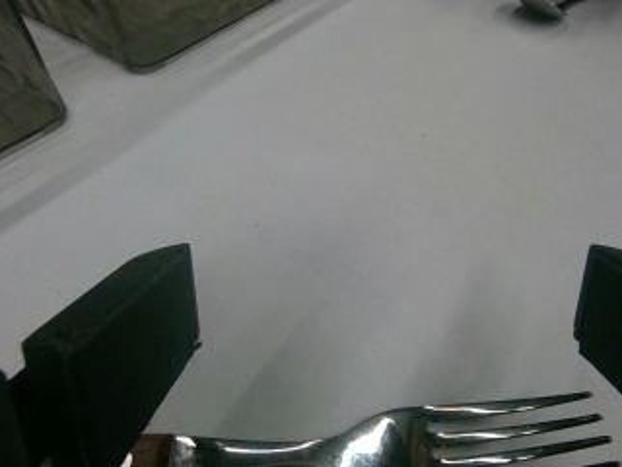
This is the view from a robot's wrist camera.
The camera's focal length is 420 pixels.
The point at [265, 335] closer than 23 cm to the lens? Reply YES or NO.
YES.
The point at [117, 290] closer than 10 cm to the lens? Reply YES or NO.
YES.
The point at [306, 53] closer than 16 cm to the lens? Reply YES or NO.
NO.
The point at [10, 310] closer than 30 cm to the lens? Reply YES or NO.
YES.
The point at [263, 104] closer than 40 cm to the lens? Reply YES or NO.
YES.
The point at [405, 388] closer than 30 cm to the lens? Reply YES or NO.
YES.
